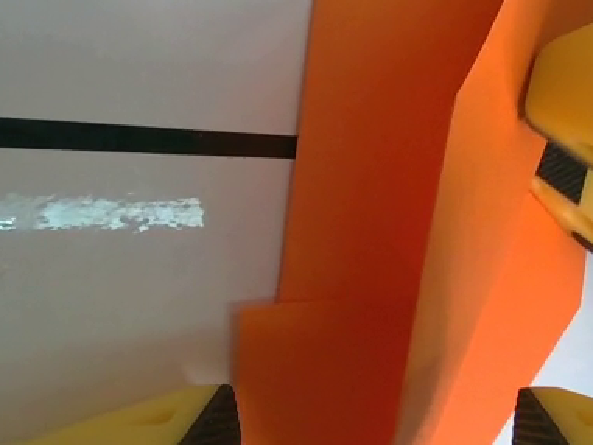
From the viewpoint of this photo, point (x=436, y=44) is 0.125 metres away.
Along the optical axis, point (x=350, y=290) is offset behind point (x=94, y=45) by 0.028 metres.
The camera's distance to point (x=220, y=70) comes out to 0.100 metres.
Point (x=540, y=28) has a depth from the camera of 0.112 metres.
The distance between the lens and point (x=53, y=128) is 0.088 metres.
Relative to the camera, point (x=229, y=49) sits at a depth of 0.101 metres.
The real-world distance between point (x=94, y=45) and point (x=229, y=49) is approximately 0.021 metres.
